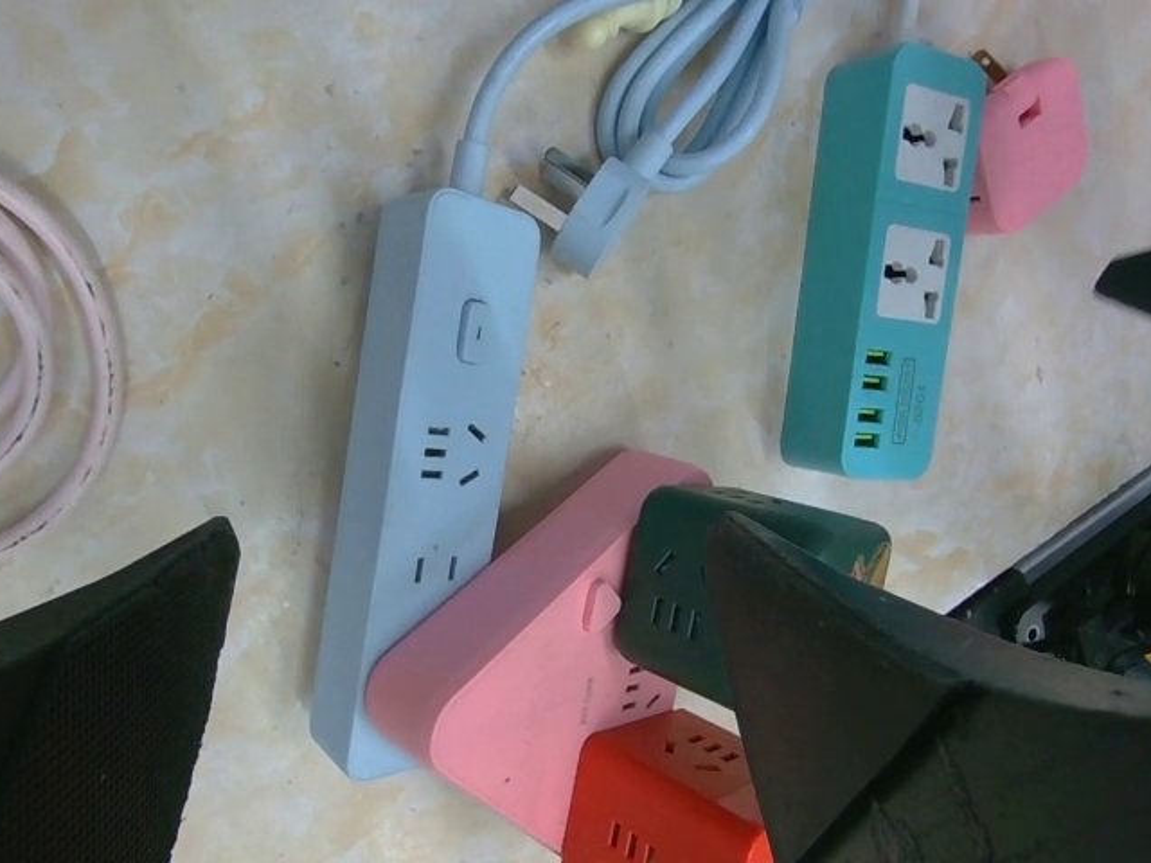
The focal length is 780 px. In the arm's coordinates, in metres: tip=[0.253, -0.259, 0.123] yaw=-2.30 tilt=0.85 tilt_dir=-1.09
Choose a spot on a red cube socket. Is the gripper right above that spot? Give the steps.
Red cube socket: pixel (666, 800)
Spot straight below the gripper: (376, 477)
Gap right in the picture ≈ 0.074 m
Gap up in the picture ≈ -0.092 m
Picture right, in the arm's axes = (cos(yaw), sin(yaw)) = (cos(-2.30), sin(-2.30)) = (-0.666, -0.746)
Picture up, in the arm's axes = (-sin(yaw), cos(yaw)) = (0.746, -0.666)
Move = gap right × picture right + gap up × picture up = 0.074 × (-0.666, -0.746) + (-0.092) × (0.746, -0.666) = (-0.118, 0.006) m
Goal = tip + move = (0.253, -0.259) + (-0.118, 0.006) = (0.135, -0.253) m
Distance to move = √((-0.118)² + 0.006²) = 0.118 m
Lined up (within 0.02 m)? 0.118 ≥ 0.02, so no
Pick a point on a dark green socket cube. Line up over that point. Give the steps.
Dark green socket cube: pixel (666, 624)
Spot straight below the gripper: (376, 477)
Gap right in the picture ≈ 0.080 m
Gap up in the picture ≈ -0.044 m
Picture right, in the arm's axes = (cos(yaw), sin(yaw)) = (cos(-2.30), sin(-2.30)) = (-0.666, -0.746)
Picture up, in the arm's axes = (-sin(yaw), cos(yaw)) = (0.746, -0.666)
Move = gap right × picture right + gap up × picture up = 0.080 × (-0.666, -0.746) + (-0.044) × (0.746, -0.666) = (-0.086, -0.030) m
Goal = tip + move = (0.253, -0.259) + (-0.086, -0.030) = (0.167, -0.289) m
Distance to move = √((-0.086)² + (-0.030)²) = 0.091 m
Lined up already (within 0.02 m)? 0.091 ≥ 0.02, so no
